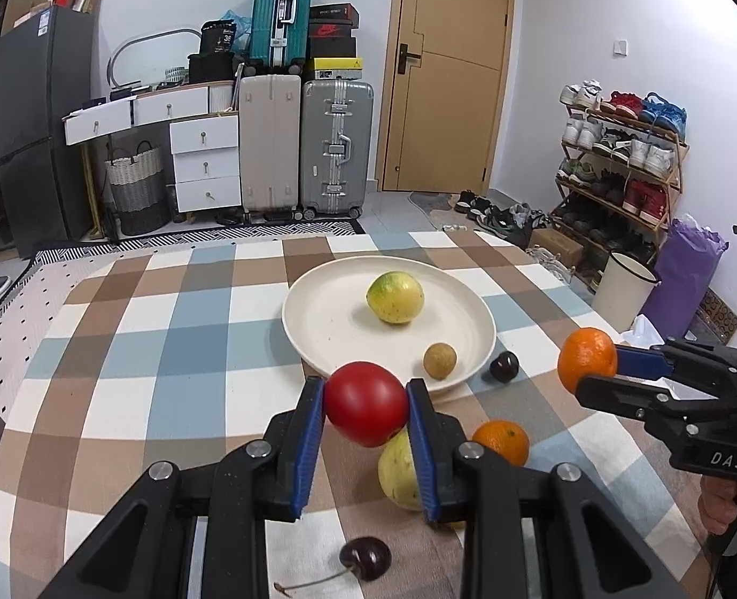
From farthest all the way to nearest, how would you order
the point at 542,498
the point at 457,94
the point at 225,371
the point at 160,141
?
the point at 457,94
the point at 160,141
the point at 225,371
the point at 542,498

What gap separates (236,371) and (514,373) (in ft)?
0.788

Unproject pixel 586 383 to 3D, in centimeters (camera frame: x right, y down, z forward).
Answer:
(11.3, 4.3, 14.0)

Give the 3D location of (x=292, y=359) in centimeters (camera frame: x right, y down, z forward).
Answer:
(-6.6, 5.2, 27.7)

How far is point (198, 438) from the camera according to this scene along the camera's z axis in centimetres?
20.0

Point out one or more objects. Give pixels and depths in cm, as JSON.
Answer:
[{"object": "cream plate", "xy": [321, 314], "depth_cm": 32.2}, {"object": "shoe rack", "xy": [620, 148], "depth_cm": 106.0}, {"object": "small brown fruit", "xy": [440, 360], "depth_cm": 25.4}, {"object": "red tomato", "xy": [366, 410], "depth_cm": 10.6}, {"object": "dark cherry", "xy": [365, 558], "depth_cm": 13.1}]

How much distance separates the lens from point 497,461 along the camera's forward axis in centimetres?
7.7

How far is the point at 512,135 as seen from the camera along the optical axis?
7.356 ft

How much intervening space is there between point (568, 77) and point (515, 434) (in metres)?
2.392

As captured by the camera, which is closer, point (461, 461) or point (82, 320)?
point (461, 461)

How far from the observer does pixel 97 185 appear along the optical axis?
1343mm

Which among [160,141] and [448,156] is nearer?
[160,141]

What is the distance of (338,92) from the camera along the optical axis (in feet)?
4.476

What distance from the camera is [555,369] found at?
0.289 metres

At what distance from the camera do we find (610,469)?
18.9 centimetres

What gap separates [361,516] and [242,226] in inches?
64.21

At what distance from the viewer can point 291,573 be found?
0.134 meters

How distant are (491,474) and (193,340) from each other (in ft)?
0.946
